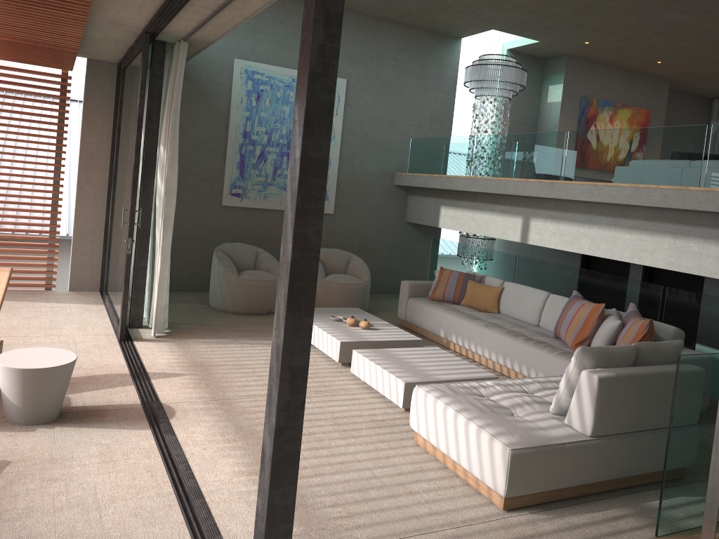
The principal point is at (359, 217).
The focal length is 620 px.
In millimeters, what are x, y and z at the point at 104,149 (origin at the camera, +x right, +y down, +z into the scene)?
(-3285, -871, 7987)

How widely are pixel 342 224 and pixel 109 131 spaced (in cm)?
357

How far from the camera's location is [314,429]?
14.0ft

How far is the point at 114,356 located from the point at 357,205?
4.93 meters

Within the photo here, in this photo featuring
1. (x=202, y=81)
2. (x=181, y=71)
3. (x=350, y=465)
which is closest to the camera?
(x=350, y=465)

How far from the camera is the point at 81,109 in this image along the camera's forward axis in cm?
1535

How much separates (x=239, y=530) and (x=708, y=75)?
11401 millimetres

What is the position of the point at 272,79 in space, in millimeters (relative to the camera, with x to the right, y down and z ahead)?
(-1240, -1971, 8872)

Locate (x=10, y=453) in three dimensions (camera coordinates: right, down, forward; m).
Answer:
(-1.98, 1.34, 3.52)

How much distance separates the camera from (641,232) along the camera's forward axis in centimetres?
610

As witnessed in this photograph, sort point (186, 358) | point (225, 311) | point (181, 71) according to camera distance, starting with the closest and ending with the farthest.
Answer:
point (186, 358) → point (181, 71) → point (225, 311)

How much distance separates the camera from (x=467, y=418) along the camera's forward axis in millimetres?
3665

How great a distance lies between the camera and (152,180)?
250 inches

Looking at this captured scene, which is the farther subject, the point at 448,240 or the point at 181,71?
the point at 448,240

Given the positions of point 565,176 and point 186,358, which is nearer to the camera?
point 186,358

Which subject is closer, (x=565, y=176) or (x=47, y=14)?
(x=47, y=14)

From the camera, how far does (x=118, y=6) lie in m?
5.07

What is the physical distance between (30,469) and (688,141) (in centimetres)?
566

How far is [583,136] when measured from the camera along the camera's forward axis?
6.73 metres

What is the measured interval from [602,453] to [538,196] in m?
3.81

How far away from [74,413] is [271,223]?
16.8 feet

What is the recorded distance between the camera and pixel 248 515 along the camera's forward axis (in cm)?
309

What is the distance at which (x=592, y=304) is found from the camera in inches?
223
